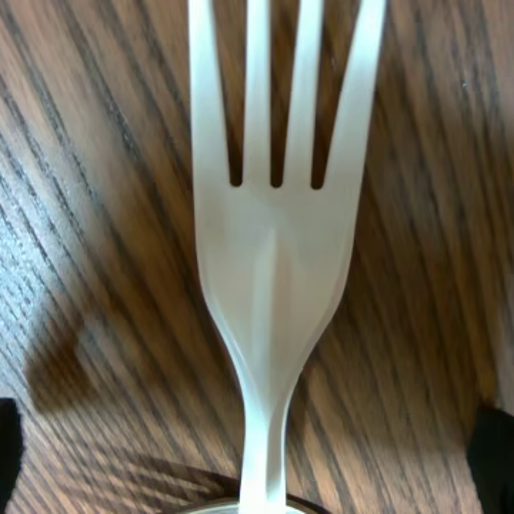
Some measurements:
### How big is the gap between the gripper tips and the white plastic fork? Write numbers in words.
four centimetres

